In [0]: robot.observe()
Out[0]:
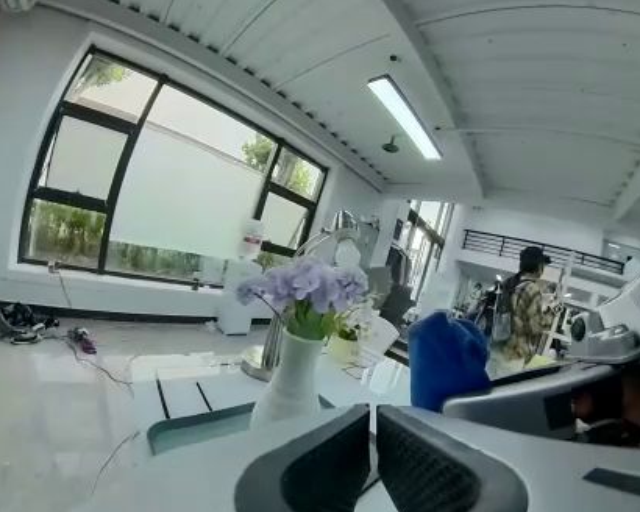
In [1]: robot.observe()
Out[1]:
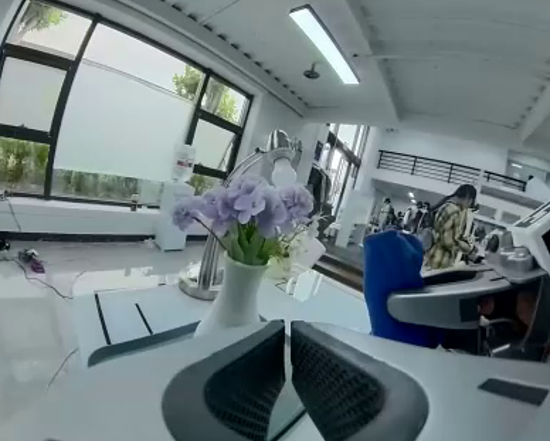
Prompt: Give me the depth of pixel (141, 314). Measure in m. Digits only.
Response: 0.38

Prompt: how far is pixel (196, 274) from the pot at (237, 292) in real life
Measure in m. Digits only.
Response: 0.36

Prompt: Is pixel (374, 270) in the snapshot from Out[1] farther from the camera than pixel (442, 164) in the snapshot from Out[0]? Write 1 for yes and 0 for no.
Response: 0

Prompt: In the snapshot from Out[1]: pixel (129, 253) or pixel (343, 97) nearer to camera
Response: pixel (129, 253)

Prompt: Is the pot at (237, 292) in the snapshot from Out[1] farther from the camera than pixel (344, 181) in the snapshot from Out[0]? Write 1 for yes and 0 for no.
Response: 0

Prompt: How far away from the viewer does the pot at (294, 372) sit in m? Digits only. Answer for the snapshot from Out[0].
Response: 0.29

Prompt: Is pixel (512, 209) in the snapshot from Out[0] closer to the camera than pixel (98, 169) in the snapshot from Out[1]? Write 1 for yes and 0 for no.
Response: 0

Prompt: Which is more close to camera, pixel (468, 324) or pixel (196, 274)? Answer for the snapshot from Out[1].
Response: pixel (468, 324)

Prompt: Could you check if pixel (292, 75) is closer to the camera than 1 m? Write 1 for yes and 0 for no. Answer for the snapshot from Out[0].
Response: 0

